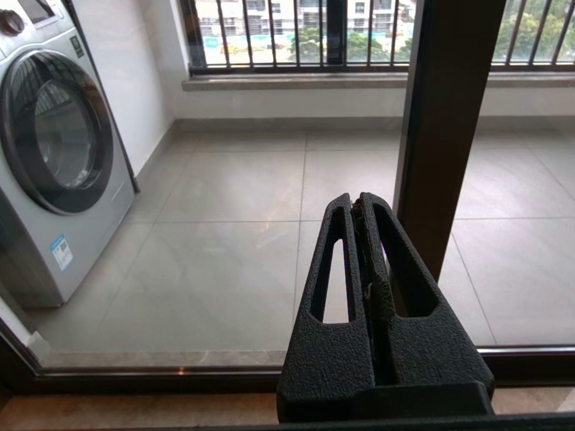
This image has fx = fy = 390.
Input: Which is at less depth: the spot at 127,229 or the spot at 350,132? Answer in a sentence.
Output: Of the spot at 127,229 and the spot at 350,132, nearest the camera position is the spot at 127,229.
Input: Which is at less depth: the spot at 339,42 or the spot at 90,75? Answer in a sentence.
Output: Of the spot at 339,42 and the spot at 90,75, nearest the camera position is the spot at 90,75.
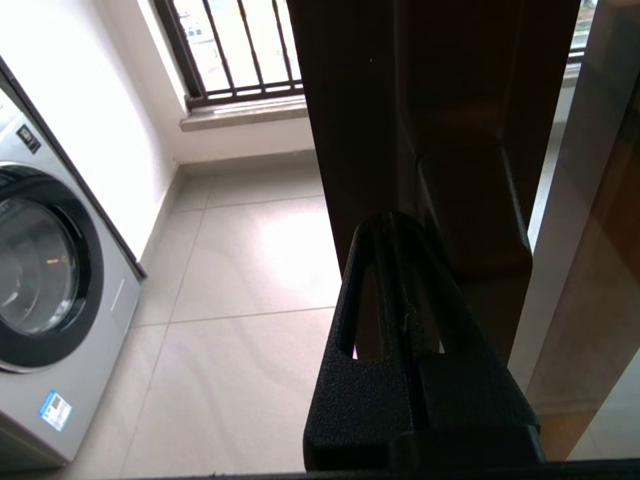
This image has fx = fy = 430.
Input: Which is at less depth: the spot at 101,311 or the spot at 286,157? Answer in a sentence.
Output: Of the spot at 101,311 and the spot at 286,157, nearest the camera position is the spot at 101,311.
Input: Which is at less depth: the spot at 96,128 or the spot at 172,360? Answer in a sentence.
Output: Of the spot at 96,128 and the spot at 172,360, nearest the camera position is the spot at 172,360.
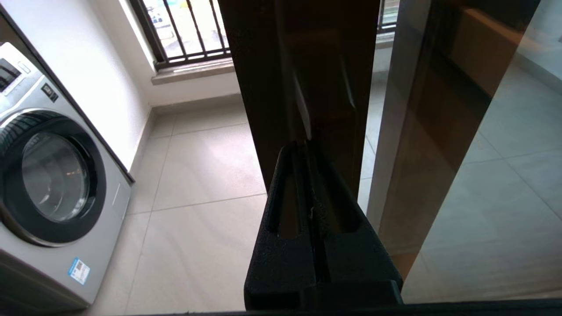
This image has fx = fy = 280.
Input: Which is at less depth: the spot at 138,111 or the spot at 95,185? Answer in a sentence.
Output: Of the spot at 138,111 and the spot at 95,185, nearest the camera position is the spot at 95,185.
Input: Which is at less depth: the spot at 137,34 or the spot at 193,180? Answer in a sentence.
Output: Of the spot at 137,34 and the spot at 193,180, nearest the camera position is the spot at 193,180.
